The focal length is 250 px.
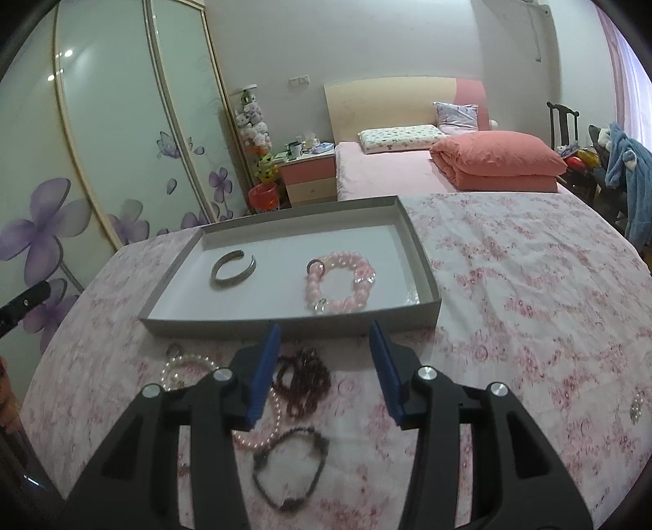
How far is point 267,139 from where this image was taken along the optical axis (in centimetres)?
194.2

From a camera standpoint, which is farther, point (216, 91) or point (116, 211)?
point (216, 91)

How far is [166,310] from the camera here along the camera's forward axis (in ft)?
0.94

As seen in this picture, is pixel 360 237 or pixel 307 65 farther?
pixel 307 65

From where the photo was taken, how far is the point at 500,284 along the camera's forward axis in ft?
0.72

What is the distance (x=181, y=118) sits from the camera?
1247mm

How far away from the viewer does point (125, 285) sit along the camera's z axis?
1.219 feet

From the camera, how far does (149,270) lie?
15.39 inches

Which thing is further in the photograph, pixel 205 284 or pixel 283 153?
pixel 283 153

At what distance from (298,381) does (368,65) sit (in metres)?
2.32

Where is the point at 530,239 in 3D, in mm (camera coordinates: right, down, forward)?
(290, -38, 264)

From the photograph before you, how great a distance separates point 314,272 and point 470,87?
2.43 m

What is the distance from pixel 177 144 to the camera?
1.27 metres

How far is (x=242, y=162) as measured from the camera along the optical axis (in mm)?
2142

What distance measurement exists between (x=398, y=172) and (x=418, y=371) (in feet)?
4.66

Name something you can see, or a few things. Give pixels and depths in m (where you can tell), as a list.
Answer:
- silver cuff bangle [234, 269]
- bedside cabinet [309, 179]: 1.966 m
- pink pearl strand [265, 431]
- dark red bead string [303, 385]
- shallow grey box [285, 323]: 0.204 m
- red bin [265, 197]: 1.968 m

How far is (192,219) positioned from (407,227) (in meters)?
1.53

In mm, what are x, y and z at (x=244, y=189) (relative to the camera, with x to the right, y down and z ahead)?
(-755, -719, 2200)
